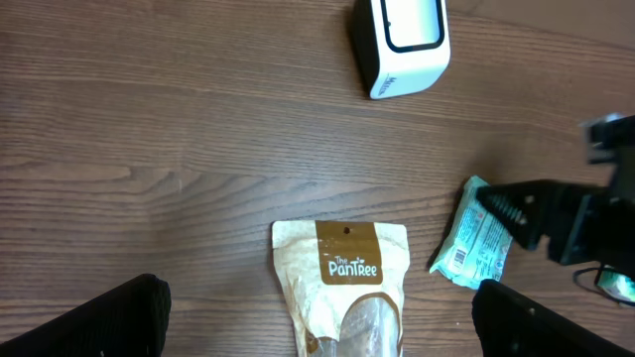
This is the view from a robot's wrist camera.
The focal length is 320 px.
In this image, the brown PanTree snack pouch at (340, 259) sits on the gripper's right.
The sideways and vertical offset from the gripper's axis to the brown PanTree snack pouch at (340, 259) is 0.8 in to the right and 5.4 in down.
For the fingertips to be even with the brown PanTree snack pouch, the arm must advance 7.0 in.
